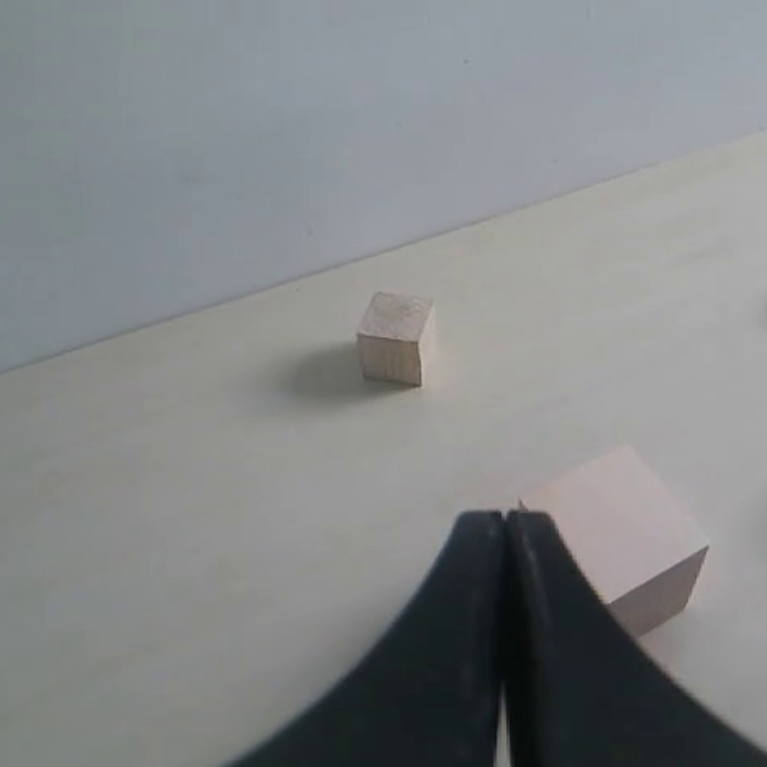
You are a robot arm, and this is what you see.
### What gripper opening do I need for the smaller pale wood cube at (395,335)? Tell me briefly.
Looks like 2.4 inches.

